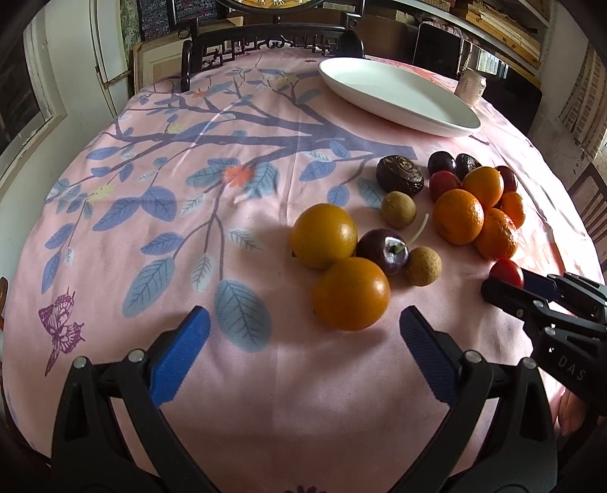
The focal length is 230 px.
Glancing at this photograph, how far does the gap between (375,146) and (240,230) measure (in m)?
0.154

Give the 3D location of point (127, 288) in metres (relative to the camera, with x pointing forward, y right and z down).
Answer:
(0.117, -0.114, 0.031)

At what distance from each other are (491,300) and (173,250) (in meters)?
0.219

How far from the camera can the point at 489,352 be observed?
0.105 meters

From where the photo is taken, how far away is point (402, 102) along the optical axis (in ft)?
0.924

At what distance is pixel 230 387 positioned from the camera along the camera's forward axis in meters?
0.095

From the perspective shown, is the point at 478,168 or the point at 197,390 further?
the point at 478,168

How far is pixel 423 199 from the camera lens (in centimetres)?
17.5

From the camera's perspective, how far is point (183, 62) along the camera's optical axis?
274mm

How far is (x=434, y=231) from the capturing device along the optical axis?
0.157 meters

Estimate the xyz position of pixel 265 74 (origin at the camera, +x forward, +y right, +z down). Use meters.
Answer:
(0.311, -0.063, -0.274)

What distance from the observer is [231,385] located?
9.5 cm

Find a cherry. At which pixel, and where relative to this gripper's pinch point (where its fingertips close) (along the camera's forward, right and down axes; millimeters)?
(383, 251), offset (-12, 43, -29)

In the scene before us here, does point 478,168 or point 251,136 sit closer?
point 478,168

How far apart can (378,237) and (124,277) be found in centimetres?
16.2

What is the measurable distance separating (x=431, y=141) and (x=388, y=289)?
0.222 metres

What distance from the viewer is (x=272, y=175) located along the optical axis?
0.577 feet

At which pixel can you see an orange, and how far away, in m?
(350, 293), 0.097 m

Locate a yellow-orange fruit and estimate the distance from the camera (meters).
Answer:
(324,235), 0.115 meters

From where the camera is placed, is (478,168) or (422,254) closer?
(422,254)
